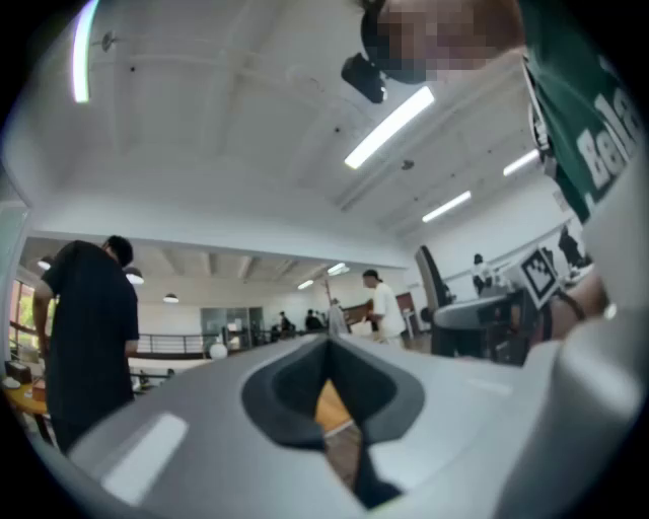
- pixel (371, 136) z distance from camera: 1.35 m
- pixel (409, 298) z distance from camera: 4.72 m
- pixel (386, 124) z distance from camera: 1.22 m
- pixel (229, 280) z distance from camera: 5.98 m
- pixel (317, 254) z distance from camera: 2.44 m
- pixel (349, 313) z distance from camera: 6.13 m
